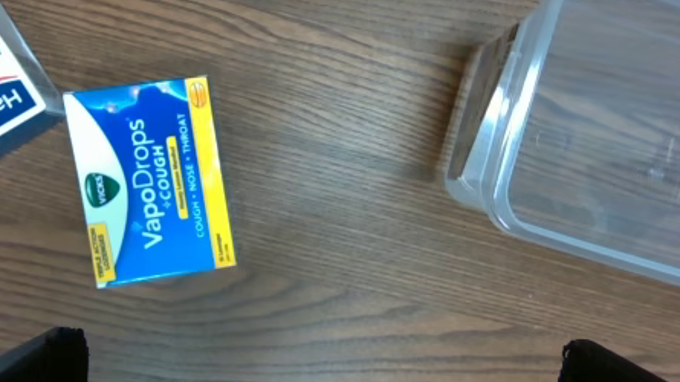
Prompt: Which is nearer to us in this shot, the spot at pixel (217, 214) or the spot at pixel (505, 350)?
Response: spot at pixel (217, 214)

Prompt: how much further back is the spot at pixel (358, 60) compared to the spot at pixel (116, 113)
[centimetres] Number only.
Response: 4.7

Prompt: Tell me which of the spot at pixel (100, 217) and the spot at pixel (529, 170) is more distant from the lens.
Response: spot at pixel (529, 170)

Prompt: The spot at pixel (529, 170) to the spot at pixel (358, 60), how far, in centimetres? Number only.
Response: 13.8

